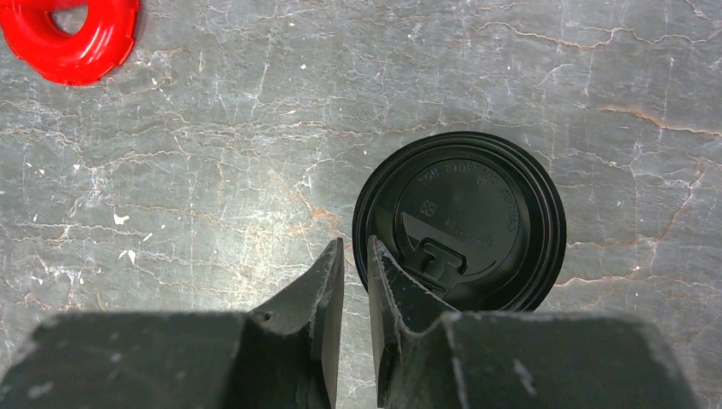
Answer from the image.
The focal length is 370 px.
Query: To get my fingers lined up with the black plastic lid at <460, 202>, which way and how far do I move sideways in centimetres?
Result: Right: 4.9 cm.
Query: Compute the distance along the gripper's forward axis from the finger tips to the black plastic lid at <460, 202>. [centimetres]
Result: 3.0 cm.
